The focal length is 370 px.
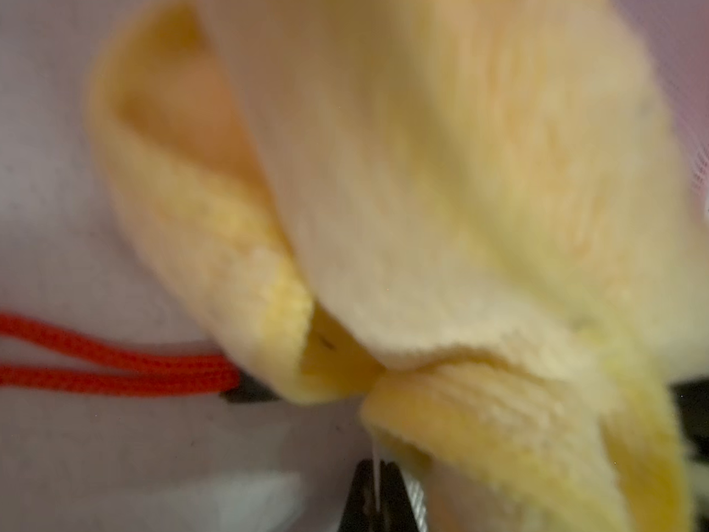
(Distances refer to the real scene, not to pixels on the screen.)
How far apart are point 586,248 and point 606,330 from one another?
1.1cm

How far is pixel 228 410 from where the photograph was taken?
77 mm

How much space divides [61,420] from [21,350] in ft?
0.042

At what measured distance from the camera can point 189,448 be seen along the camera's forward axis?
0.074 metres

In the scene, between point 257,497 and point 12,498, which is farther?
point 257,497

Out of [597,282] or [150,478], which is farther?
[150,478]

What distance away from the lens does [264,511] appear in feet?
0.273

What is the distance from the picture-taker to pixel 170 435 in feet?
0.236

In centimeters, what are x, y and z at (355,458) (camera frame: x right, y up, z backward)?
(0.0, -4.6, -9.4)

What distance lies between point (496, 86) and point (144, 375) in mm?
71

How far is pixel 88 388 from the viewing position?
6.3cm

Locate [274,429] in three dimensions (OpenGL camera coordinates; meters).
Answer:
(-0.018, -0.034, -0.082)

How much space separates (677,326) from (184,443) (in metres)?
0.088

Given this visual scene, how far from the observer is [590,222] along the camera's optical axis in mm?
47

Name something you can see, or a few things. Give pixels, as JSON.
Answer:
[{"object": "cloth", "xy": [470, 208]}, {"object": "red cord", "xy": [52, 375]}]

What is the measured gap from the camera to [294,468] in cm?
8.6

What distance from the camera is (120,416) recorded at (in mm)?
67
